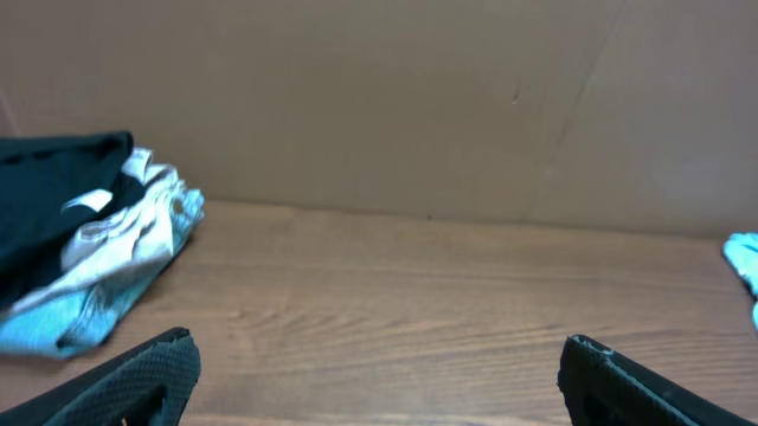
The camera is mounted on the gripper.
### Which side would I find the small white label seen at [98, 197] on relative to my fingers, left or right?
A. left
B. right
A

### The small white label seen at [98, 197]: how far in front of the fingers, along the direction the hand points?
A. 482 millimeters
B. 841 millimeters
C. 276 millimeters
C

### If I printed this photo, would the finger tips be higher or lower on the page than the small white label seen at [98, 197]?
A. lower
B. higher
A

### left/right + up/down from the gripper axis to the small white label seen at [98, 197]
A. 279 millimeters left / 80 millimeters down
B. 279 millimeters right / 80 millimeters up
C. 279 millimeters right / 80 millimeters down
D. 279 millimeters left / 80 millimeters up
A

